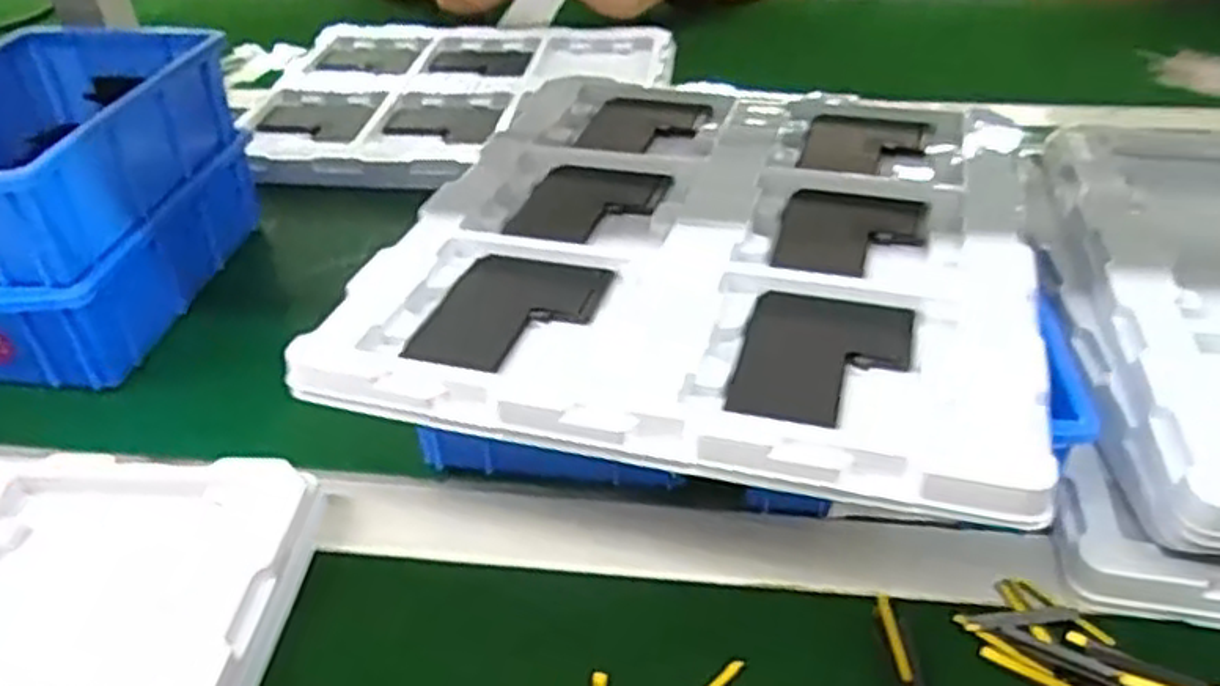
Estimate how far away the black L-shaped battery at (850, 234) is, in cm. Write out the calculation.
Opposite edges: (778, 226), (923, 243)
Real size ≈ 6.9 cm
Size in the image = sqrt((923 - 778)^2 + (243 - 226)^2) = 146 px
Focal length ≈ 950 px
Distance = focal length * real size / size in the image = 950 * 6.9 / 146 = 44.9 cm
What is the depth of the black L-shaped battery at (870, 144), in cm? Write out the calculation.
Opposite edges: (804, 141), (923, 150)
Real size ≈ 6.6 cm
Size in the image = sqrt((923 - 804)^2 + (150 - 141)^2) = 119 px
Distance = focal length * real size / size in the image = 950 * 6.6 / 119 = 52.7 cm
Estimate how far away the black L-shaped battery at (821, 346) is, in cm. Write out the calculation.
Opposite edges: (742, 345), (911, 368)
Real size ≈ 6.7 cm
Size in the image = sqrt((911 - 742)^2 + (368 - 345)^2) = 171 px
Distance = focal length * real size / size in the image = 950 * 6.7 / 171 = 37.2 cm
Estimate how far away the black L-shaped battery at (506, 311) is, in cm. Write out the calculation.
Opposite edges: (400, 355), (613, 275)
Real size ≈ 9.7 cm
Size in the image = sqrt((613 - 400)^2 + (355 - 275)^2) = 228 px
Distance = focal length * real size / size in the image = 950 * 9.7 / 228 = 40.4 cm
